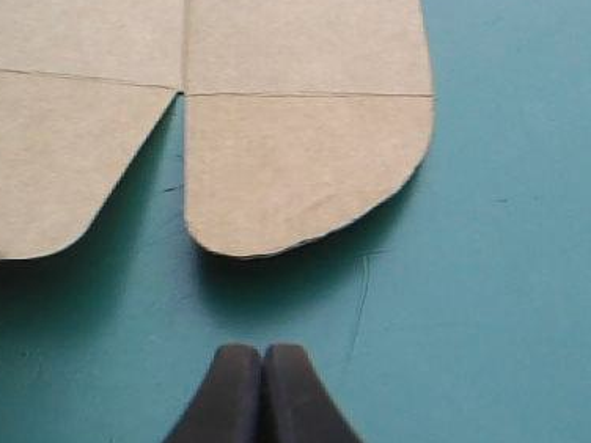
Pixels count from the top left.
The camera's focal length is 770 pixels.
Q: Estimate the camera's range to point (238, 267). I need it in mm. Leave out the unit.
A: 264
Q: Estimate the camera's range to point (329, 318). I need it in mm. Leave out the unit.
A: 256
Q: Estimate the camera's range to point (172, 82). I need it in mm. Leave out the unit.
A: 287
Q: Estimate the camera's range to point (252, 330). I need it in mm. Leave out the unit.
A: 253
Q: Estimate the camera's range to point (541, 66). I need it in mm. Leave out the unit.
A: 315
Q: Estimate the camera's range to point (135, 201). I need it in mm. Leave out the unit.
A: 275
